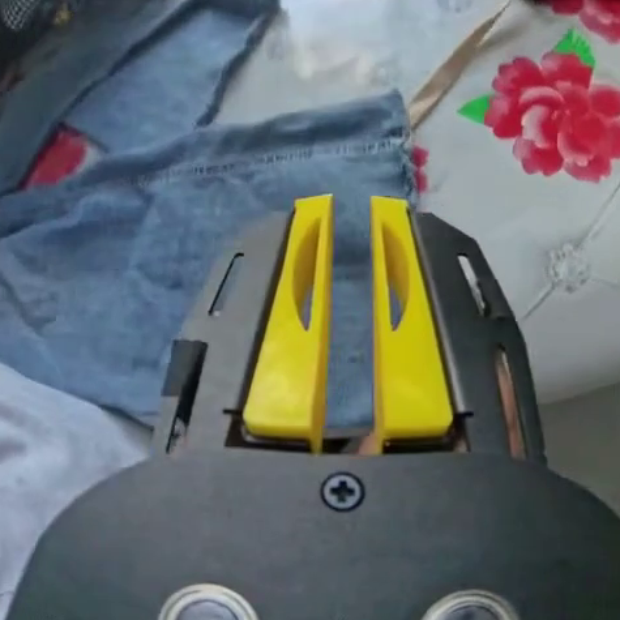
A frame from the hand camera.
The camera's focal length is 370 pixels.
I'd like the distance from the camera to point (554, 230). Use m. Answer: approximately 0.256 meters
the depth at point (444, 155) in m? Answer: approximately 0.291 meters
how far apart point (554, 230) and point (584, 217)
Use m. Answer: approximately 0.031 meters
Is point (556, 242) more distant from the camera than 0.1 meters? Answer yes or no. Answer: yes
